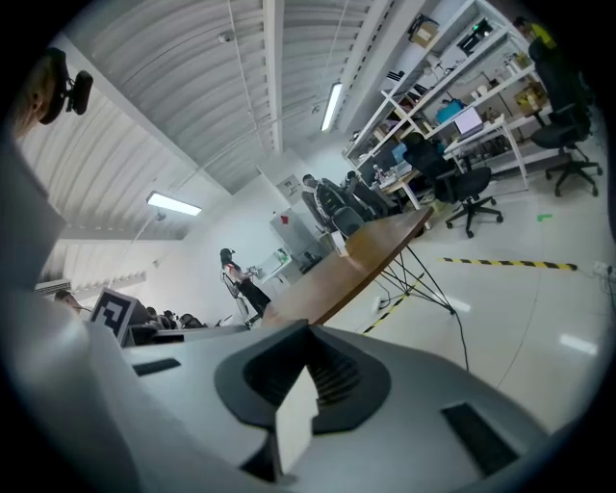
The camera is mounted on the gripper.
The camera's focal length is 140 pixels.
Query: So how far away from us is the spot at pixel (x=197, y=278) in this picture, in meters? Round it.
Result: 2.92 m.
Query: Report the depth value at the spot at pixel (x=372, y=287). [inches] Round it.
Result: 60 in.
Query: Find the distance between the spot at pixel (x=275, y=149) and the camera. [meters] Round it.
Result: 2.94 m.
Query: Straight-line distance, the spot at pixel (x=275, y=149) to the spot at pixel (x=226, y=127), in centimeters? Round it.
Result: 147 cm.
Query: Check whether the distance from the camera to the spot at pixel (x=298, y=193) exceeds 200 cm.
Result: Yes.
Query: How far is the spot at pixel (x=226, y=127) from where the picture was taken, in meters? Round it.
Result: 1.62 m.
